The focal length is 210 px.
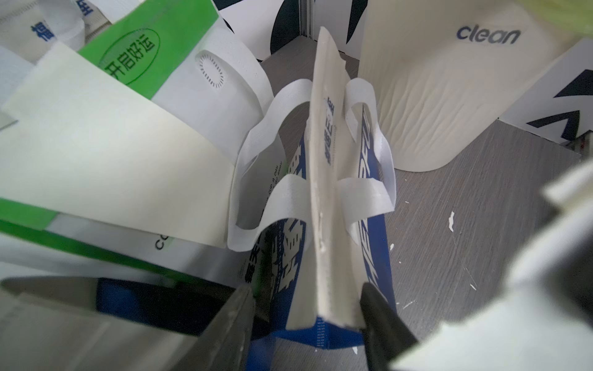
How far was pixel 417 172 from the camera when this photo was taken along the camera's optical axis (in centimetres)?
38.7

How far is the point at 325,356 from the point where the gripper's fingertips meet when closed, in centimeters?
22.2

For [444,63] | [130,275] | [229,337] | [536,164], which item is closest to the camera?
[229,337]

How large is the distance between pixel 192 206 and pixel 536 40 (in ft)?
1.035

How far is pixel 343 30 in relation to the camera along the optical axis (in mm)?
611

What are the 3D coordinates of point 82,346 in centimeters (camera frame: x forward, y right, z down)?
(7.9, -8.3, 6.0)

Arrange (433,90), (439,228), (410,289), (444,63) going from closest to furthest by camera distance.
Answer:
1. (444,63)
2. (433,90)
3. (410,289)
4. (439,228)

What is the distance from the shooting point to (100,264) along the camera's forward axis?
0.121m

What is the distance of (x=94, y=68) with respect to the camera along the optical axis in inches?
4.14

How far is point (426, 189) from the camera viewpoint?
0.370 metres

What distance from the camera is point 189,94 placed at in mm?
154

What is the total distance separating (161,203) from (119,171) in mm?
27

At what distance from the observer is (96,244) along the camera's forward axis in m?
0.107

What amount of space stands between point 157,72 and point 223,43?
0.184ft

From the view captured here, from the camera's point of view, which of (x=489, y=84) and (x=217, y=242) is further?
(x=489, y=84)

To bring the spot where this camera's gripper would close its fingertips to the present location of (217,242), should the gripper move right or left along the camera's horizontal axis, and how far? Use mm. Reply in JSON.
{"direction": "left", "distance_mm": 65}

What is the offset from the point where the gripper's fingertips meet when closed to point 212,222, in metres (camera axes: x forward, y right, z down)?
(0.060, -0.067, -0.019)

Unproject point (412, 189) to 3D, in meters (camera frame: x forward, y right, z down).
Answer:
(0.371, 0.196, 0.018)

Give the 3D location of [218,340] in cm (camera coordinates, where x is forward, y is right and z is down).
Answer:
(6.4, -2.6, 4.7)

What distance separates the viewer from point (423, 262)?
309mm

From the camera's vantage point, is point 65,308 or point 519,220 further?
point 519,220

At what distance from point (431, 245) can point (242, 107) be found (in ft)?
1.074

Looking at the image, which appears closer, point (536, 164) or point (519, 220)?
point (519, 220)

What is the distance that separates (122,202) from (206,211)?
0.050m

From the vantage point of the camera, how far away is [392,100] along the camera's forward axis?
29.7 centimetres

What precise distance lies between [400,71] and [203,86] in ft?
0.759

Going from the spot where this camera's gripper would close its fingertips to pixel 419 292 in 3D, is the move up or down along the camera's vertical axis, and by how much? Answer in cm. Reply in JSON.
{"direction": "down", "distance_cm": 9.8}
